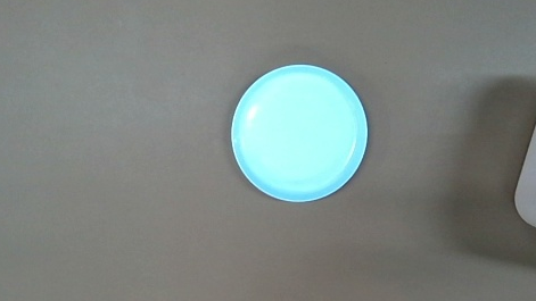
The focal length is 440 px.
### For my lab report, what is the width of the light blue plate in m? Format: JSON
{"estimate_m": 0.187}

### Looking at this photo, what's the depth of the light blue plate in m? Format: JSON
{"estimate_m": 0.615}

